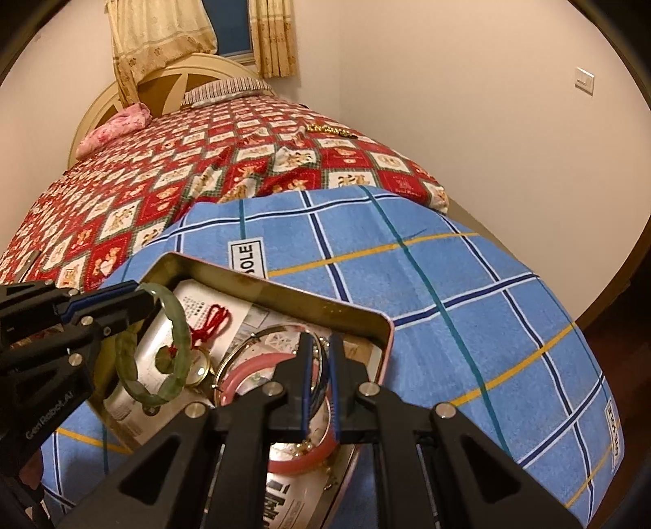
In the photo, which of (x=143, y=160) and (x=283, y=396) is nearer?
(x=283, y=396)

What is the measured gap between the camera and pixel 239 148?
1.530 feet

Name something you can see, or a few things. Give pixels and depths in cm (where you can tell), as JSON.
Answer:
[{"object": "blue cloth", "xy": [448, 285], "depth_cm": 20.6}, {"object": "red cord pendant", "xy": [212, 322]}, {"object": "green jade bangle", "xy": [179, 326]}, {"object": "metal tin", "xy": [261, 281], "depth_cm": 17.2}, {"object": "gold chain", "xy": [330, 129]}, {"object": "thin silver bangle", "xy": [230, 359]}]

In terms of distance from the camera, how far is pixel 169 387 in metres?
0.113

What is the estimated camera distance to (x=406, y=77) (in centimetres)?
108.7

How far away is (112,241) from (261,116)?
0.706m

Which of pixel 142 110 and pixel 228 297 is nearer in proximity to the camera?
pixel 228 297

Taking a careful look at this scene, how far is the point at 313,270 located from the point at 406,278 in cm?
8.5

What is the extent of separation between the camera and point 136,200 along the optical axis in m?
0.353

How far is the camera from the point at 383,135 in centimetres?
157.1

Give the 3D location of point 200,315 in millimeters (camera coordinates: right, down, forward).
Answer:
(-103, 33, 202)

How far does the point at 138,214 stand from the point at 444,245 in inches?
17.60

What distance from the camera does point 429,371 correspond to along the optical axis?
16.3 centimetres

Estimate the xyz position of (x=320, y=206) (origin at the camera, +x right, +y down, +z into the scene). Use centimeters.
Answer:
(0.3, -8.4, 28.3)

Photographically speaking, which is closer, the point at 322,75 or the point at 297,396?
the point at 297,396

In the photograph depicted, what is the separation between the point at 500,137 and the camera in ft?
2.495

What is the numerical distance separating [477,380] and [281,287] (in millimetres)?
163

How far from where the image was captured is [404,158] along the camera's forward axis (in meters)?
0.500
